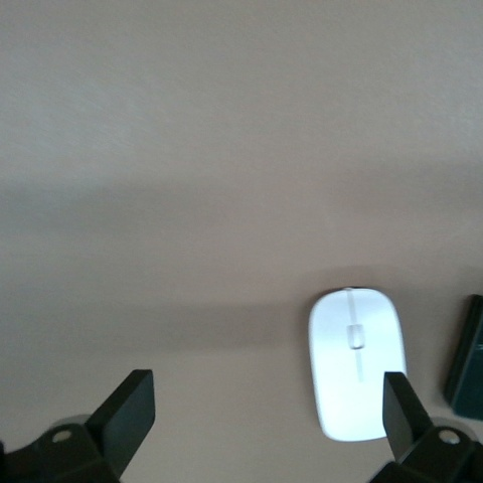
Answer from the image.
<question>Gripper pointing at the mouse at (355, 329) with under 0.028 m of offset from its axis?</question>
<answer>Nope.</answer>
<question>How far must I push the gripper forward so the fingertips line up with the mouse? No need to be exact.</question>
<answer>0.08 m.</answer>
